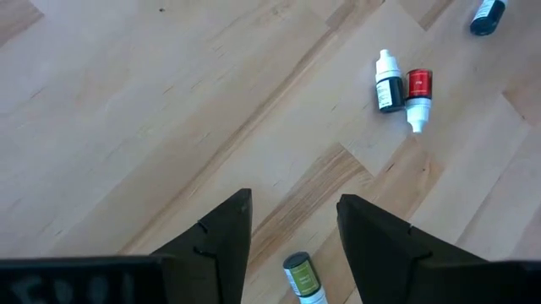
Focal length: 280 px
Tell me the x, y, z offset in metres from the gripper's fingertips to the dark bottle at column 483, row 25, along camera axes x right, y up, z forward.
(0.184, 0.139, 0.139)

